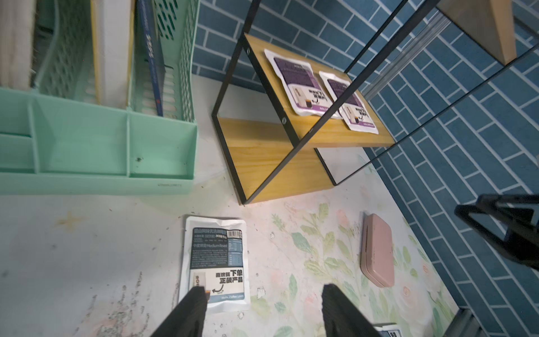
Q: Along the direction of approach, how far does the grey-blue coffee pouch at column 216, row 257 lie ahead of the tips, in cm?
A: 13.4 cm
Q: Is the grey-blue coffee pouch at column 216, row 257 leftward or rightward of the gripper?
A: left
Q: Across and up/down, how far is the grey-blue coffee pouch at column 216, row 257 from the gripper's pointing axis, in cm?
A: 6.9 cm left, then 12.7 cm down
